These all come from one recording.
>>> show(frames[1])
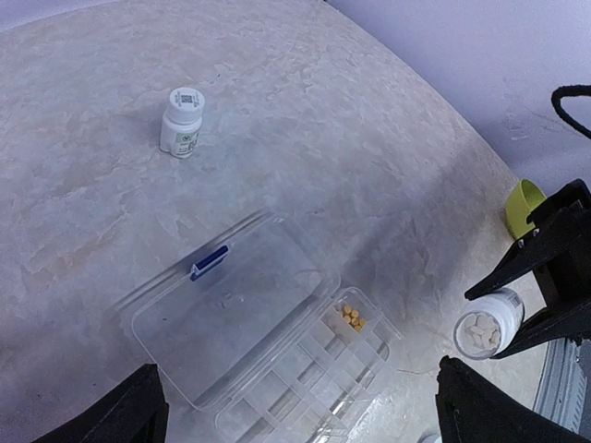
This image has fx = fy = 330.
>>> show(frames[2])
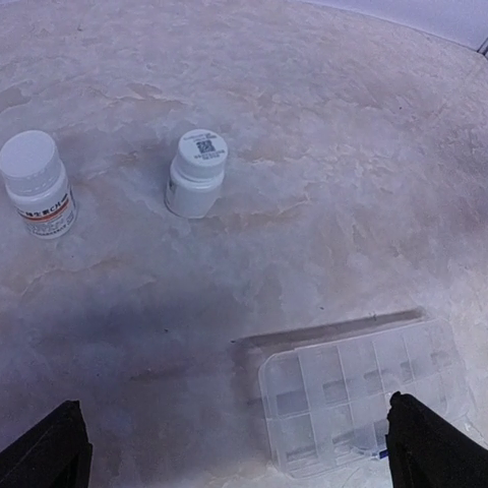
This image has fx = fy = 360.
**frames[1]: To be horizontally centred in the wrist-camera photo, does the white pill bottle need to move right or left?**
left

